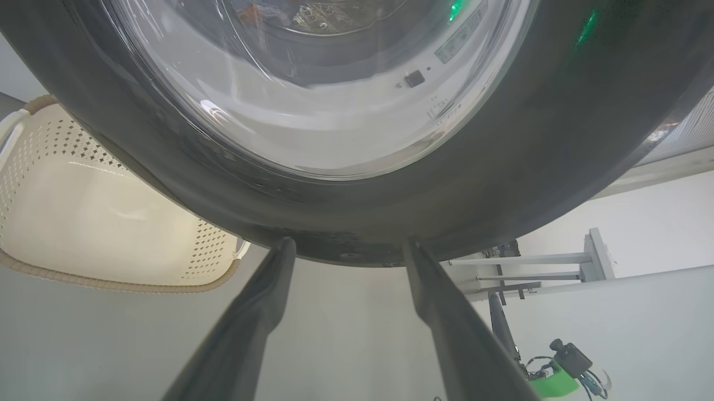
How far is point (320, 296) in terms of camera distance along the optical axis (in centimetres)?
72.0

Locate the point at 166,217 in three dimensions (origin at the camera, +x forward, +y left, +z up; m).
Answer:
(0.497, 0.356, -0.040)

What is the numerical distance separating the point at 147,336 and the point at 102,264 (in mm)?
132

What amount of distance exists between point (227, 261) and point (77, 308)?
20.2 cm

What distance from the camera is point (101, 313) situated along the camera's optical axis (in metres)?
0.37

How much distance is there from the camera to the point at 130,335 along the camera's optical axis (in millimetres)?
387

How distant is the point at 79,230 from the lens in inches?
15.44

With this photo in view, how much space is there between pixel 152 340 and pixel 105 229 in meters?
0.19

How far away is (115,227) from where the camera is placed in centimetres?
43.0

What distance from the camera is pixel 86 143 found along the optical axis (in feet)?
1.18

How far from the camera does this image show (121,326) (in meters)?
0.38

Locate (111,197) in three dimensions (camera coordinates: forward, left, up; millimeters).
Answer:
(436, 411, -2)

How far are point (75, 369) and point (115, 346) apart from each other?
49 mm

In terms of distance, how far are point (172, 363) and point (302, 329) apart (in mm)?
280

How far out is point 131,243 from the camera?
0.44 m

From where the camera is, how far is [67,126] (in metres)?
0.32

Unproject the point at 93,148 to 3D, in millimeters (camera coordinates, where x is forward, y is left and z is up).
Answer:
(372, 380, 70)

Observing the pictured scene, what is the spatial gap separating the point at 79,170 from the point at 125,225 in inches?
4.24
